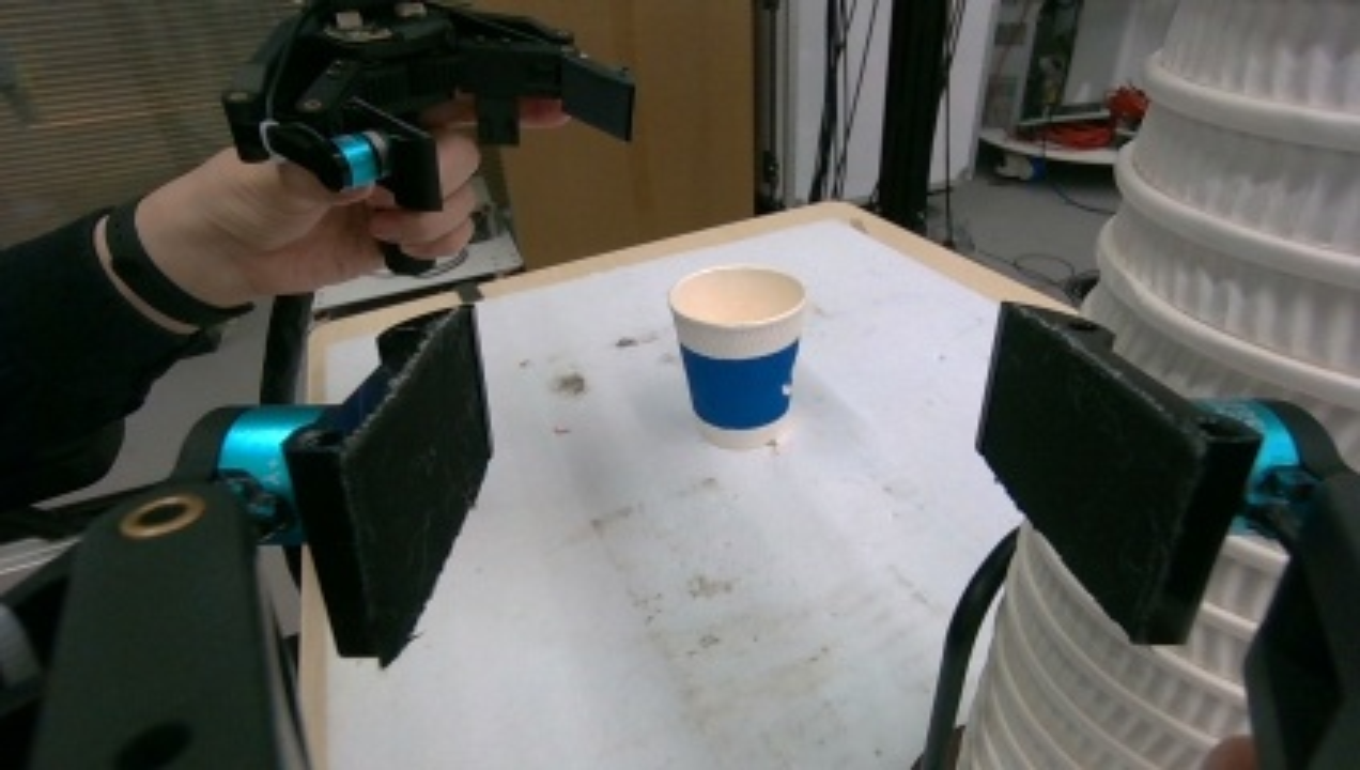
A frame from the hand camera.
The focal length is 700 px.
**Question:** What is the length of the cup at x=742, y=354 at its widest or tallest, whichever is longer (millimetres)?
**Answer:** 109 mm

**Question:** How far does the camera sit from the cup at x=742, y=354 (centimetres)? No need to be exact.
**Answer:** 38 cm

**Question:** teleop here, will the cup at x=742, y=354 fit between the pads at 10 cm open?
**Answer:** yes

